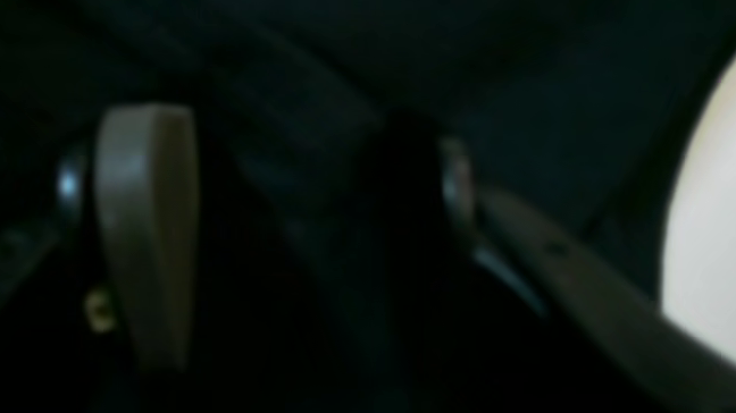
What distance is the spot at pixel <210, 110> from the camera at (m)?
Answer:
The depth is 0.109 meters.
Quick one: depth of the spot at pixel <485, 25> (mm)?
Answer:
Its depth is about 119 millimeters.
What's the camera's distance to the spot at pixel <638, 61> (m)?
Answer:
It's roughly 0.123 meters from the lens.
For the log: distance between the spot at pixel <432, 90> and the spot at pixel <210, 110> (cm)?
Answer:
Estimated: 4.1 centimeters.
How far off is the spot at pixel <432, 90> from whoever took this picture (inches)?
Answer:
Depth: 4.6 inches.
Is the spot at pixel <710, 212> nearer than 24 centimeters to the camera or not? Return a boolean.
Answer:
true
